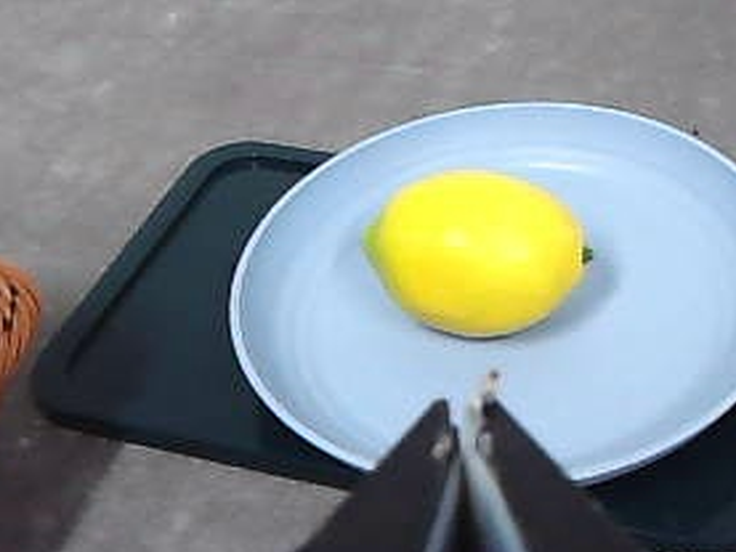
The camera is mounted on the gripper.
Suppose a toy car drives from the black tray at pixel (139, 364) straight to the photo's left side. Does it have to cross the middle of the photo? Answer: No.
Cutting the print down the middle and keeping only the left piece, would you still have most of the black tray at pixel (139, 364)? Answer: Yes.
